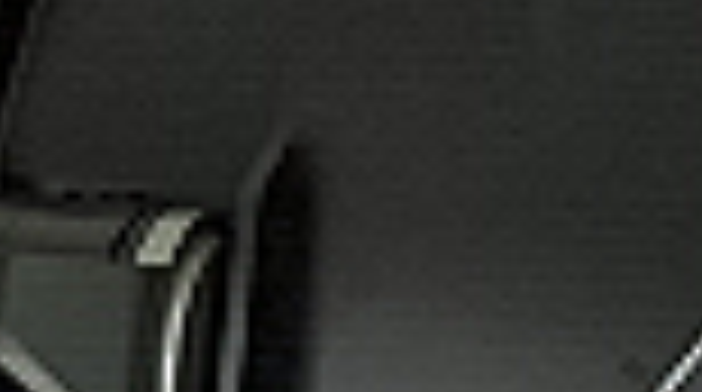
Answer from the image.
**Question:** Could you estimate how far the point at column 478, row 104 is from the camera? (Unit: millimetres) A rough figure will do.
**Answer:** 416 mm

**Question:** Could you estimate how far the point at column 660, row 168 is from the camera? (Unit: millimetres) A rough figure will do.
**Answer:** 402 mm

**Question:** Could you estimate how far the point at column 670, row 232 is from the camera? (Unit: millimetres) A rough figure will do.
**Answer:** 397 mm

